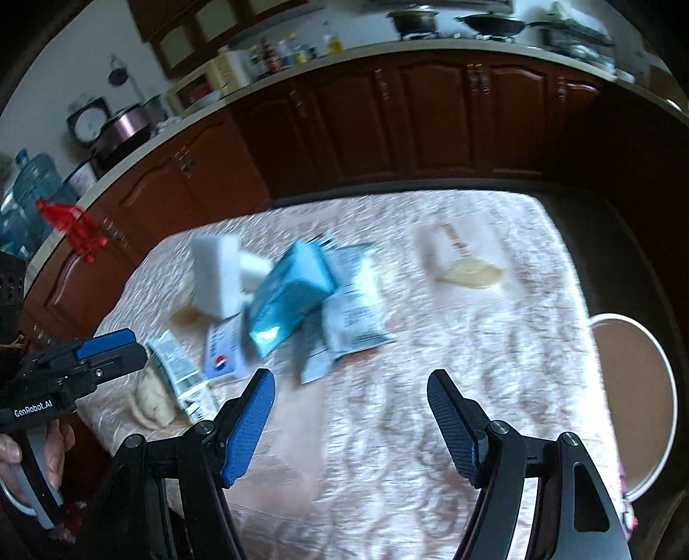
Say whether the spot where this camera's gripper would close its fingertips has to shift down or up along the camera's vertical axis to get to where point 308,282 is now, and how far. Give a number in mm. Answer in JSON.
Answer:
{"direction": "up", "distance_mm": 55}

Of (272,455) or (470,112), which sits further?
(470,112)

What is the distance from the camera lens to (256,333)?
23.8cm

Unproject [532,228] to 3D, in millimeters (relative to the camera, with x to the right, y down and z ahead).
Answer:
(227, -93, 255)

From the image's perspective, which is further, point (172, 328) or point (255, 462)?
point (172, 328)

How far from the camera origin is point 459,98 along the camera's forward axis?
2.659 ft

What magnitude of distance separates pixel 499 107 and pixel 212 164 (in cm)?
131.3

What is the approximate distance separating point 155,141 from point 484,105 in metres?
1.352

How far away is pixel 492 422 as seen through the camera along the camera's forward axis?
7.3cm

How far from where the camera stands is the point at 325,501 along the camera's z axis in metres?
0.152

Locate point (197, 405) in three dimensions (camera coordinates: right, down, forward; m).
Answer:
(-0.134, 0.091, 0.204)

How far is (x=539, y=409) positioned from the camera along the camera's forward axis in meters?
0.142

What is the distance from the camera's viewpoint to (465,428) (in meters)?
0.074

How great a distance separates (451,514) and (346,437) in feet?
0.320

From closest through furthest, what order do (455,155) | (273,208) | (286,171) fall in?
(455,155) → (286,171) → (273,208)

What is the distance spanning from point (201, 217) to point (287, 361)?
0.994 meters

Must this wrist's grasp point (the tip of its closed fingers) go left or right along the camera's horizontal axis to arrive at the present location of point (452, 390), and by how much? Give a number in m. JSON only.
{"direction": "right", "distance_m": 0.041}

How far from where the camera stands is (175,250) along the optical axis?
0.471 m

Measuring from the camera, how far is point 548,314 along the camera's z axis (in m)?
0.187

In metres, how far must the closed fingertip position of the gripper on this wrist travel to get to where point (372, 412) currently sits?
0.080

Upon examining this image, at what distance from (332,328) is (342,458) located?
0.337 feet

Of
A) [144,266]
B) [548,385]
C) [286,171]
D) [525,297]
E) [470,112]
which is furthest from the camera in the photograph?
[286,171]

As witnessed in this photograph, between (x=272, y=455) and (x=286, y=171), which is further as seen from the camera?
(x=286, y=171)

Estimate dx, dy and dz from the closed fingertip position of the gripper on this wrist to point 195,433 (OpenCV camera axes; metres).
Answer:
(-0.049, 0.004, -0.061)

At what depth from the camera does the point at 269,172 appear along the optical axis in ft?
4.234

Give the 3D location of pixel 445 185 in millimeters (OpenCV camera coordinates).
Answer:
(518, -613, 1198)

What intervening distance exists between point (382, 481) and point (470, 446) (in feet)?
0.384
